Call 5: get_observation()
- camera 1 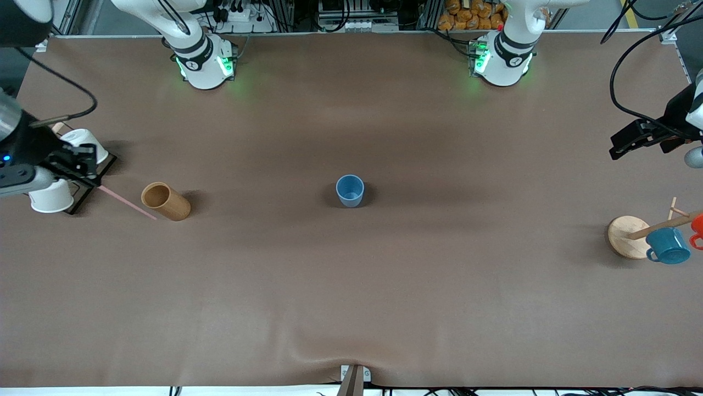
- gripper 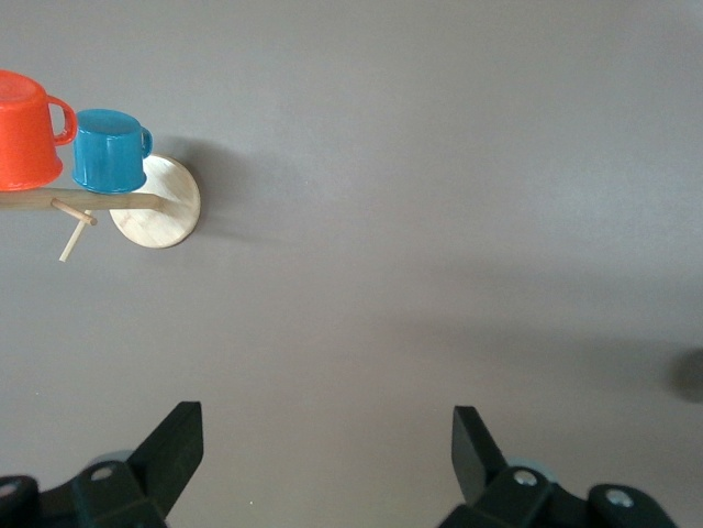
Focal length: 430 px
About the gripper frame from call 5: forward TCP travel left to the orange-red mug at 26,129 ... 17.0 cm
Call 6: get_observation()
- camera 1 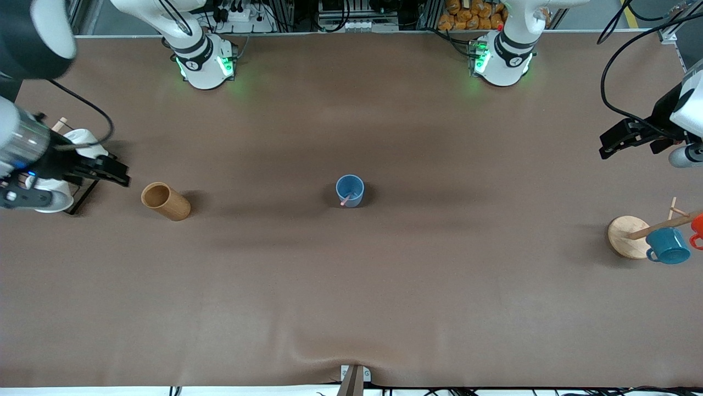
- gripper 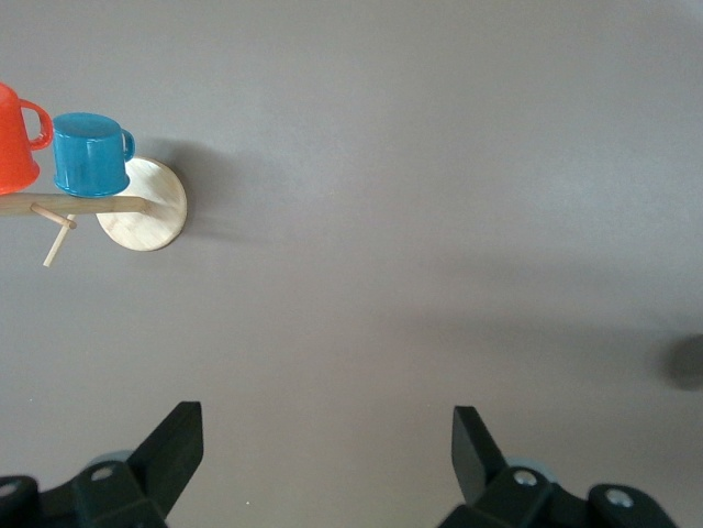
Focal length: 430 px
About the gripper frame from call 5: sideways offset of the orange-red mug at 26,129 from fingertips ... 24.0 cm to the left
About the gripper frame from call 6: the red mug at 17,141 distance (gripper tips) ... 35.0 cm
